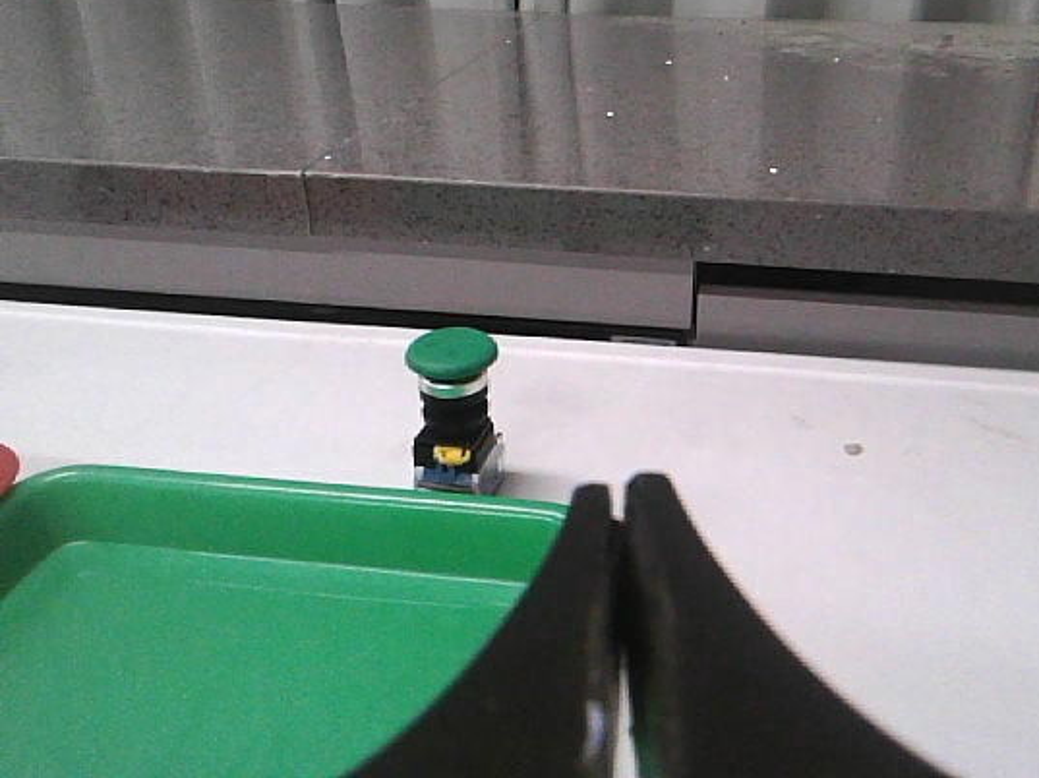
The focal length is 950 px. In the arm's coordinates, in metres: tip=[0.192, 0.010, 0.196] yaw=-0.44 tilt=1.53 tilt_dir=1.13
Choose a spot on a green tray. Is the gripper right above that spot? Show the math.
Green tray: pixel (204, 624)
Spot straight below the gripper: below the image
Offset right in the image ~ -0.155 m
Offset up in the image ~ 0.184 m
Image right, in the arm's axes = (cos(yaw), sin(yaw)) = (cos(-0.44), sin(-0.44)) = (0.905, -0.426)
Image up, in the arm's axes = (-sin(yaw), cos(yaw)) = (0.426, 0.905)
Move = offset right * image right + offset up * image up = -0.155 * (0.905, -0.426) + 0.184 * (0.426, 0.905) = (-0.062, 0.233) m
New position = tip + move = (0.192, 0.010) + (-0.062, 0.233) = (0.130, 0.243) m
Length of the move = sqrt((-0.062)**2 + 0.233**2) = 0.241 m
Lined up (within 0.02 m)? 0.241 >= 0.02, so no
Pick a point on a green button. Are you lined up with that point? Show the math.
Green button: pixel (453, 353)
Spot straight below the gripper: below the image
Offset right in the image ~ -0.071 m
Offset up in the image ~ 0.258 m
Image right, in the arm's axes = (cos(yaw), sin(yaw)) = (cos(-0.44), sin(-0.44)) = (0.905, -0.426)
Image up, in the arm's axes = (-sin(yaw), cos(yaw)) = (0.426, 0.905)
Move = offset right * image right + offset up * image up = -0.071 * (0.905, -0.426) + 0.258 * (0.426, 0.905) = (0.046, 0.264) m
New position = tip + move = (0.192, 0.010) + (0.046, 0.264) = (0.238, 0.274) m
Length of the move = sqrt(0.046**2 + 0.264**2) = 0.268 m
Lined up (within 0.02 m)? 0.268 >= 0.02, so no
